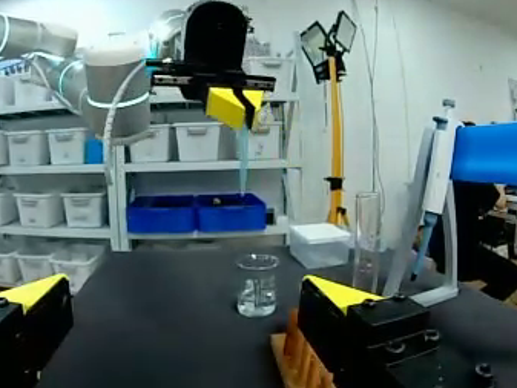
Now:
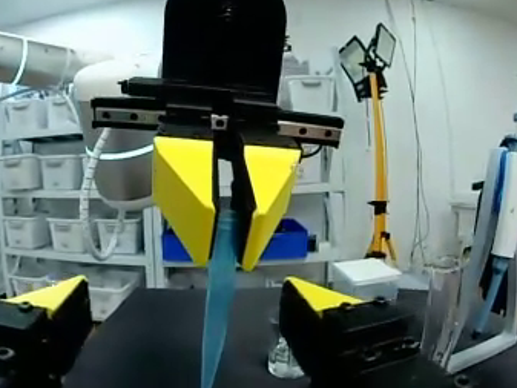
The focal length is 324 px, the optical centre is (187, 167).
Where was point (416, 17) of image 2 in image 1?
[379, 6]
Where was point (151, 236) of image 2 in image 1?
[115, 210]
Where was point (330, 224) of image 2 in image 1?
[288, 199]
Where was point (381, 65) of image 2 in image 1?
[340, 50]
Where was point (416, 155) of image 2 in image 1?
[373, 136]
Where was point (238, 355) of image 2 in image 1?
[210, 300]
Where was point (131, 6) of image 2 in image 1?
out of view
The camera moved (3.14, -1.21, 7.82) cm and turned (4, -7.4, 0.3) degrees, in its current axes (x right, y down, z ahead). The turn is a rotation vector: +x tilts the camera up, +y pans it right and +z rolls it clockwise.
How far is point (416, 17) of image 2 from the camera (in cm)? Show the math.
In image 1: (379, 6)
Lens distortion: too large to triangulate
Depth ≈ 219.3 cm
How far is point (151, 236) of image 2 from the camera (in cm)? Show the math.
In image 1: (115, 210)
Lens distortion: small
Without the rotation = (115, 210) rotated by (-4, 7.4, -0.3) degrees = (158, 232)
Shift in x = 158 - 151 = 7 px, too small to triangulate
Depth ≈ 191.8 cm
